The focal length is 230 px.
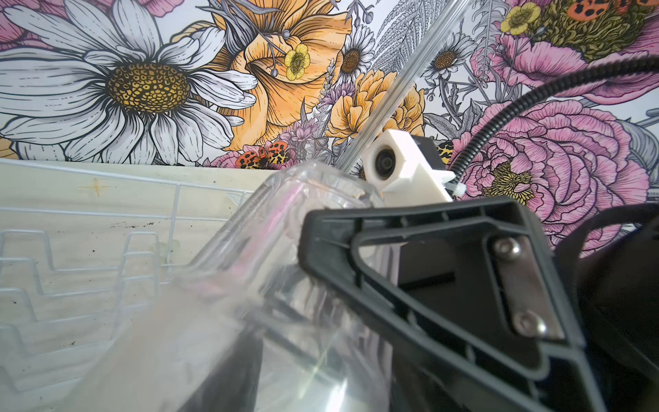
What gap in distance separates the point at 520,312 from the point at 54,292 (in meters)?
0.388

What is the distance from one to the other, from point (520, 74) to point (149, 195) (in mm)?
773

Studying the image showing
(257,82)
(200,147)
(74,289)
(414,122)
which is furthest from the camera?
(414,122)

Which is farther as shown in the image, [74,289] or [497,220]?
[74,289]

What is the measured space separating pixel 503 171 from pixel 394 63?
1.212 ft

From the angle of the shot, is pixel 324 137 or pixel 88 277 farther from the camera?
pixel 324 137

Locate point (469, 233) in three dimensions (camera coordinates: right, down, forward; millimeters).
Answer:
(53, 12, 82)

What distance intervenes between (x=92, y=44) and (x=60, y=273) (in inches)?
10.24

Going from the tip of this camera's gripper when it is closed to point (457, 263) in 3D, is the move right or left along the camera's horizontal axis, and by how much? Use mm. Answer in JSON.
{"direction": "right", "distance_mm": 51}

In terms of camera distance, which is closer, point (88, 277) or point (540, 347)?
point (540, 347)

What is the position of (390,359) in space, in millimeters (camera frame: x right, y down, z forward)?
(24, 52, 79)

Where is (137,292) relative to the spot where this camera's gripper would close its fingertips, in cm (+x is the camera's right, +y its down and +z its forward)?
(-22.3, 5.7, 18.8)

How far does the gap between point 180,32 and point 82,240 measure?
0.946ft

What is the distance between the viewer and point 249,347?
0.247 ft

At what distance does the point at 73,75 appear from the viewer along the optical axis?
298mm

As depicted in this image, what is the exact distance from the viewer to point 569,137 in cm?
46.6

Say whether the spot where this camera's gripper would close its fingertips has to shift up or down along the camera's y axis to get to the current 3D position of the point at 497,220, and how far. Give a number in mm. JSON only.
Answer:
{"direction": "up", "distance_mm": 44}

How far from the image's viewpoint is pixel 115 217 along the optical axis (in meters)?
0.325

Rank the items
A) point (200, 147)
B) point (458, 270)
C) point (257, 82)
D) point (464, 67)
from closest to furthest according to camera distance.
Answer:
point (458, 270), point (257, 82), point (200, 147), point (464, 67)

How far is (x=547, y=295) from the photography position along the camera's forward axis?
0.217 feet

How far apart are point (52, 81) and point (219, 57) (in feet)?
0.684

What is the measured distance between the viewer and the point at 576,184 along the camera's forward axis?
46.3 cm

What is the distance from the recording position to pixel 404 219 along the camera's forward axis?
0.252 ft

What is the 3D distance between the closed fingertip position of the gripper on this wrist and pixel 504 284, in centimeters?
6.8

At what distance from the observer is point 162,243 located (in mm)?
337

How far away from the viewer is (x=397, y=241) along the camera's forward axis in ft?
0.252

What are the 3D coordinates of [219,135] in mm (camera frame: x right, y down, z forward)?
(-209, -121, 479)
